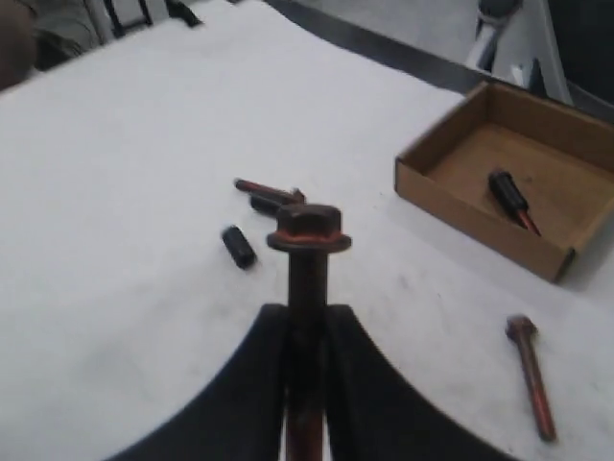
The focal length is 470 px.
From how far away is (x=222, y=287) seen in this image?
37.6 centimetres

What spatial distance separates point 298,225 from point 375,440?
0.174 feet

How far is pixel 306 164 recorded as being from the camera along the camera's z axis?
467 mm

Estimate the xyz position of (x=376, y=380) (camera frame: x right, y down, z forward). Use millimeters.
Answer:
(12, 30, 82)

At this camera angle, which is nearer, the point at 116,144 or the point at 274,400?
the point at 274,400

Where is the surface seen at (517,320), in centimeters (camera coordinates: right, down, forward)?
(14.5, 7.7, 32.7)

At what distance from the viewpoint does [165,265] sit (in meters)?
0.395

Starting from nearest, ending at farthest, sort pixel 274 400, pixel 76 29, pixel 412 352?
1. pixel 274 400
2. pixel 412 352
3. pixel 76 29

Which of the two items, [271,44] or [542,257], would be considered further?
[271,44]

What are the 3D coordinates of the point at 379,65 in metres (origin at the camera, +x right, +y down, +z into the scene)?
(0.088, -0.177, 0.582)

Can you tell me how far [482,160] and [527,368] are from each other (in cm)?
20.7

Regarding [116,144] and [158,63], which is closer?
[116,144]

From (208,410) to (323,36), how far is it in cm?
62.7

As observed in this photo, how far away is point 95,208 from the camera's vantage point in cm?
44.5

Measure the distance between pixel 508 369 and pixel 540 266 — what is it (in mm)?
83

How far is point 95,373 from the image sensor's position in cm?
33.4

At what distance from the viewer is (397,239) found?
397 millimetres

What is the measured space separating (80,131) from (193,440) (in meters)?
0.535

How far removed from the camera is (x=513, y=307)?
13.70 inches

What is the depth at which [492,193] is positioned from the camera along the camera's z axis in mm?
417

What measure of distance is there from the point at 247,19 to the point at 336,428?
0.672m

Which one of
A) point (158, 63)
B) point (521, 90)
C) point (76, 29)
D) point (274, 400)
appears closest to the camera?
point (274, 400)

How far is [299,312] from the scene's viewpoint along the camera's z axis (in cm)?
11.0
